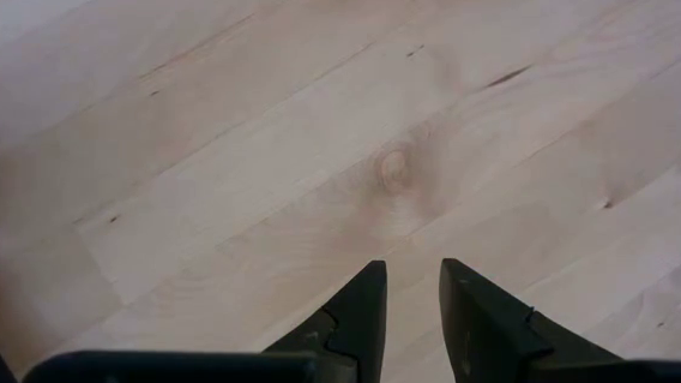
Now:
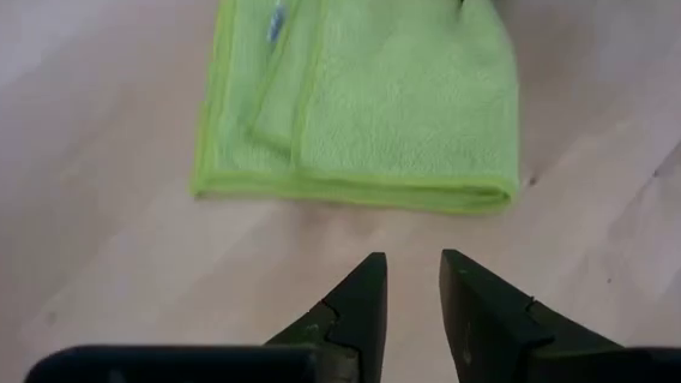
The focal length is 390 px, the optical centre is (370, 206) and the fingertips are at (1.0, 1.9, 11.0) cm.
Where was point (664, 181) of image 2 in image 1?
out of view
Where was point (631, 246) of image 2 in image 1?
out of view
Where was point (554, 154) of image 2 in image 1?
[636, 182]
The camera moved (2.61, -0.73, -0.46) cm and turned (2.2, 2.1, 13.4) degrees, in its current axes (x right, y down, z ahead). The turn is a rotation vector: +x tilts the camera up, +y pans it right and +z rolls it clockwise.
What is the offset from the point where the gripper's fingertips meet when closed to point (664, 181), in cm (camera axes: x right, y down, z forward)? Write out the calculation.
In image 1: out of view, so can't triangulate
Depth by eye ≈ 22.4 cm
Right of the camera ≈ 17.2 cm
Down from the camera ≈ -1.4 cm
Offset = (right, down, depth) − fingertips = (17.2, -1.4, 22.4) − (1.0, 1.9, 11.0) = (16.2, -3.3, 11.4) cm
Between the fingers? no
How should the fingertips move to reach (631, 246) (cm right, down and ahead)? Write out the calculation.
In image 1: out of view, so can't triangulate
Depth by eye ≈ 21.7 cm
Right of the camera ≈ 14.7 cm
Down from the camera ≈ 2.3 cm
Offset = (right, down, depth) − fingertips = (14.7, 2.3, 21.7) − (1.0, 1.9, 11.0) = (13.7, 0.4, 10.7) cm
Between the fingers? no
